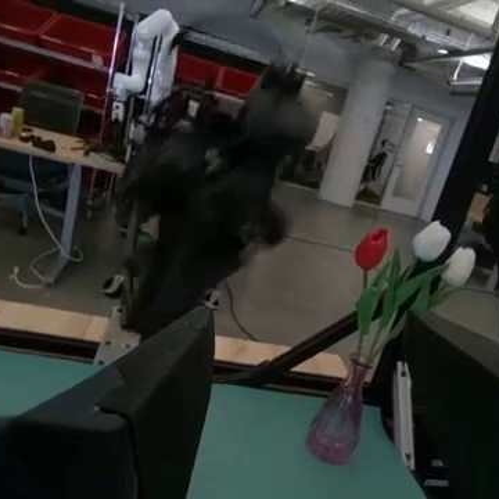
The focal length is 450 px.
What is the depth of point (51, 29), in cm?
355.4
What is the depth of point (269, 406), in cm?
65.5
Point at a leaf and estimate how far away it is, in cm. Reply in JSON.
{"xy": [365, 305], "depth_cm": 55.0}
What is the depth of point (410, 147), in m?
5.566
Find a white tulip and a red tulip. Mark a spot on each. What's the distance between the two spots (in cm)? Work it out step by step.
White tulip: at (433, 237), depth ≈ 51.9 cm
Red tulip: at (372, 248), depth ≈ 48.7 cm
Gap in the image plane ≈ 7.9 cm
Depth gap = 51.9 - 48.7 = 3.2 cm
Total distance = √(gap in the image plane² + depth gap²) = √(7.9² + 3.2²) = 8.5 cm
